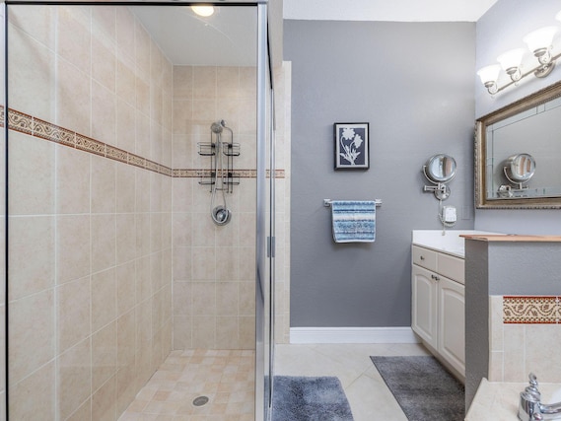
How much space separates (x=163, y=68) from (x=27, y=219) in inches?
37.1

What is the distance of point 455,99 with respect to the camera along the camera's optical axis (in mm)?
2212

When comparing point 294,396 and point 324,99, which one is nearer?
point 294,396

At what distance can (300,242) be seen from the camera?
87.0 inches

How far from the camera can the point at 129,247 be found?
1.37 metres

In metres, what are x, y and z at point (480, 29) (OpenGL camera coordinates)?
(1.64, 1.49, -2.17)

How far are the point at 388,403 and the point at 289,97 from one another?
2187 millimetres

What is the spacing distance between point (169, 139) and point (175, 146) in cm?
5

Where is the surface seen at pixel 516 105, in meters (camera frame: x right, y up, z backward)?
(1.64, 0.74, -1.84)

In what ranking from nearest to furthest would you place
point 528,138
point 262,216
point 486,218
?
1. point 262,216
2. point 528,138
3. point 486,218

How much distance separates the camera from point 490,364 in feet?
2.72

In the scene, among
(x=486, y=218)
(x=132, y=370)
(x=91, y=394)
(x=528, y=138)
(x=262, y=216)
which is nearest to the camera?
(x=262, y=216)

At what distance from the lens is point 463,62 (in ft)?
7.28

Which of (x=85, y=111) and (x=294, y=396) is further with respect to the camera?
(x=294, y=396)

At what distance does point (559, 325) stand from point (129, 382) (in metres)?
1.79

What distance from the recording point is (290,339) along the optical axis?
7.18 feet

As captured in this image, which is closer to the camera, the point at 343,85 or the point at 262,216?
the point at 262,216

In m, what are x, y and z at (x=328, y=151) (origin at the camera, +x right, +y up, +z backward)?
(0.40, 0.49, -2.21)

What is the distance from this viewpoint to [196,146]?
145 cm

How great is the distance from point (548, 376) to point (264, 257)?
98 centimetres

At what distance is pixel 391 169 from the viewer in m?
2.21

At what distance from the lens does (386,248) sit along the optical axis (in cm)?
221

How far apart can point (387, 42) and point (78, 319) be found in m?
2.74
